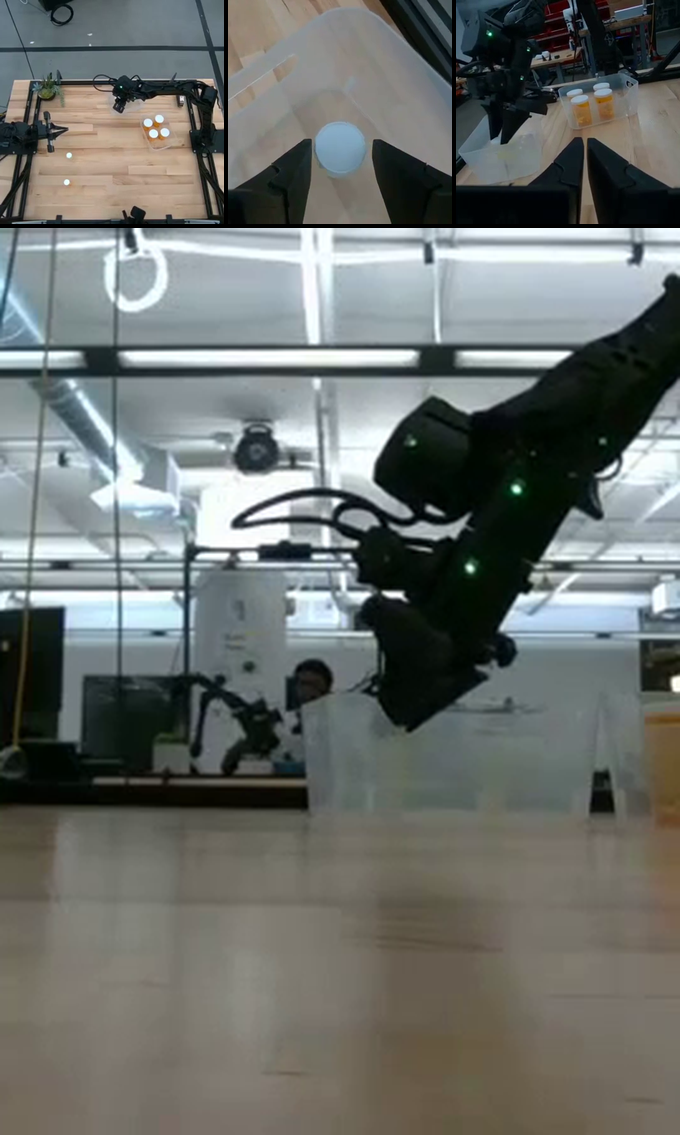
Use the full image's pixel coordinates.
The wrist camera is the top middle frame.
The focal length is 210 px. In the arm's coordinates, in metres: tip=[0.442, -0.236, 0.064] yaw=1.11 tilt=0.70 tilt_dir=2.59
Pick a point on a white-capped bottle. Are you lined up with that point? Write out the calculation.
White-capped bottle: pixel (340, 146)
Going straight down, the gripper lands at: (345, 146)
Gap right in the picture ≈ -0.004 m
Gap up in the picture ≈ -0.001 m
Picture right, in the arm's axes = (cos(yaw), sin(yaw)) = (cos(1.11), sin(1.11)) = (0.445, 0.896)
Picture up, in the arm's axes = (-sin(yaw), cos(yaw)) = (-0.896, 0.445)
Move = gap right × picture right + gap up × picture up = -0.004 × (0.445, 0.896) + (-0.001) × (-0.896, 0.445) = (-0.001, -0.004) m
Target = tip + move = (0.442, -0.236) + (-0.001, -0.004) = (0.441, -0.240) m
Distance to move = √((-0.001)² + (-0.004)²) = 0.004 m
Lined up (within 0.02 m)? 0.004 < 0.02, so yes
